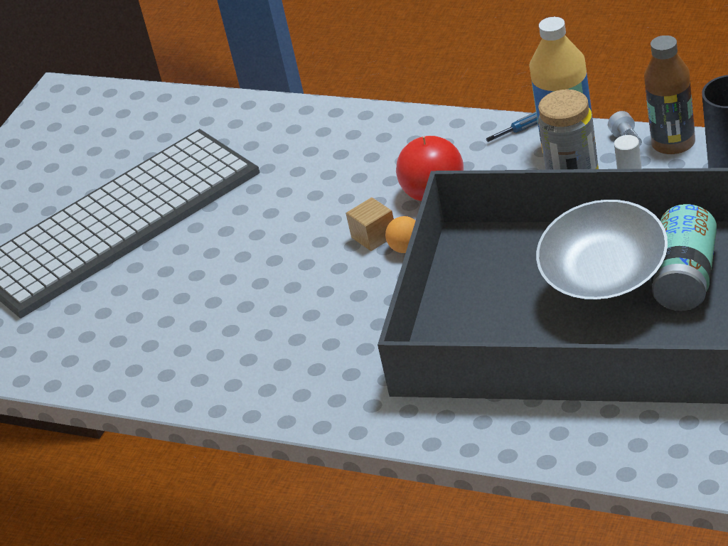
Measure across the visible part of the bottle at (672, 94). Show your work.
Physical size ≈ 5.3 cm
Edge pixels: (646, 97), (691, 92)
Size in the image = √((691 − 646)² + (97 − 92)²) = 45 px
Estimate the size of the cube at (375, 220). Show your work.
Physical size ≈ 5.8 cm
Edge pixels: (351, 236), (391, 211)
Size in the image = √((391 − 351)² + (236 − 211)²) = 47 px
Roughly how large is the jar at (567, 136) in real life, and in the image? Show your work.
Physical size ≈ 9.2 cm
Edge pixels: (561, 89), (571, 168)
Size in the image = √((571 − 561)² + (168 − 89)²) = 80 px
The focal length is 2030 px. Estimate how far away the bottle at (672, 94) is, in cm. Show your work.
Depth = focal length × physical size ÷ size in the image = 2030 × 5.3 ÷ 45 = 239.1 cm
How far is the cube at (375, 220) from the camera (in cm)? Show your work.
Depth = focal length × physical size ÷ size in the image = 2030 × 5.8 ÷ 47 = 250.5 cm
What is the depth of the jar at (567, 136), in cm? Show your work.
Depth = focal length × physical size ÷ size in the image = 2030 × 9.2 ÷ 80 = 233.4 cm
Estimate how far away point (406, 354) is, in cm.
213.1
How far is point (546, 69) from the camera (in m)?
2.367
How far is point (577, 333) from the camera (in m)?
2.198
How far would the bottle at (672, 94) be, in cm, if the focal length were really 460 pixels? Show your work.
Depth = focal length × physical size ÷ size in the image = 460 × 5.3 ÷ 45 = 54.2 cm
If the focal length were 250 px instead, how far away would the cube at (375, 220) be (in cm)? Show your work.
Depth = focal length × physical size ÷ size in the image = 250 × 5.8 ÷ 47 = 30.9 cm
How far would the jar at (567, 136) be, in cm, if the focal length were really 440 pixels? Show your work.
Depth = focal length × physical size ÷ size in the image = 440 × 9.2 ÷ 80 = 50.6 cm
